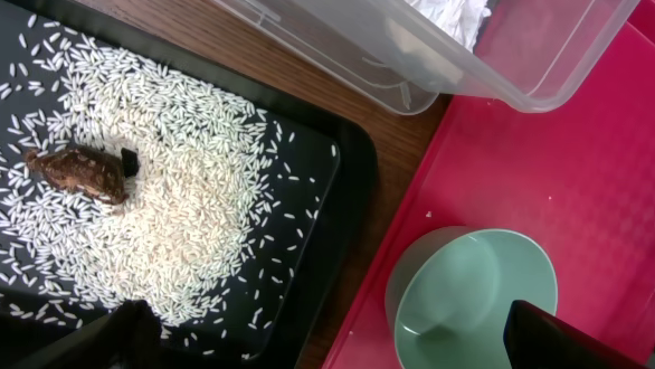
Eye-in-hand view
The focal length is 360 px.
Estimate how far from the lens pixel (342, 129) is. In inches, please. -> approx. 8.6 in
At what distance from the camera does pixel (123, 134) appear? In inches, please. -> approx. 8.0 in
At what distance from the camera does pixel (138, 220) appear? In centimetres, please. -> approx. 21.2 cm
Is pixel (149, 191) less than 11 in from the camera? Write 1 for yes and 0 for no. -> 1
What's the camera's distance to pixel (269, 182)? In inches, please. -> approx. 9.0 in
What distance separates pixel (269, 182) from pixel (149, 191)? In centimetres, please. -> approx. 7.0 cm
